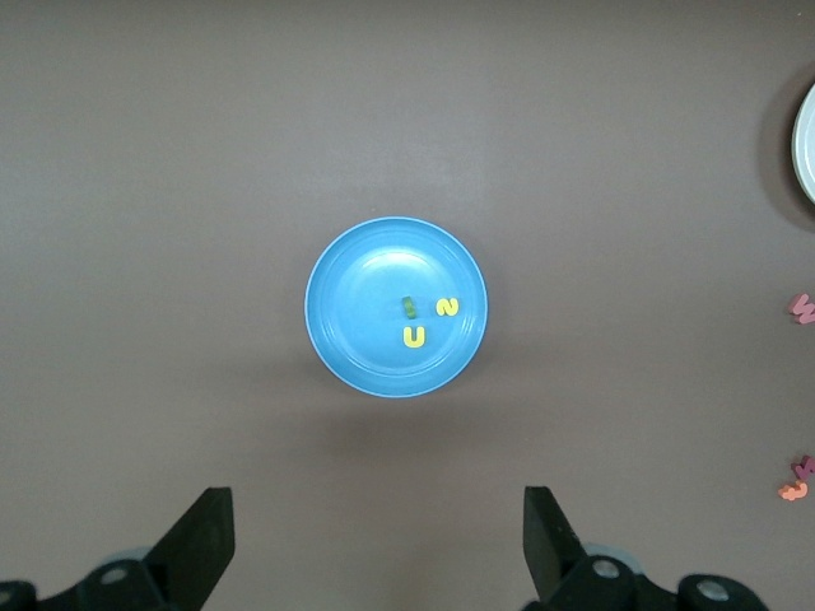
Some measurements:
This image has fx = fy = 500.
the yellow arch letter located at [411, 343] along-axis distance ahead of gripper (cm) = 39
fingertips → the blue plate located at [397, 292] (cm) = 39
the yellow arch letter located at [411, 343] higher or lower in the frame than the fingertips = higher
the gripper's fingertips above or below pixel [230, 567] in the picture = above
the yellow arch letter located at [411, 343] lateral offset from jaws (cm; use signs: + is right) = +1
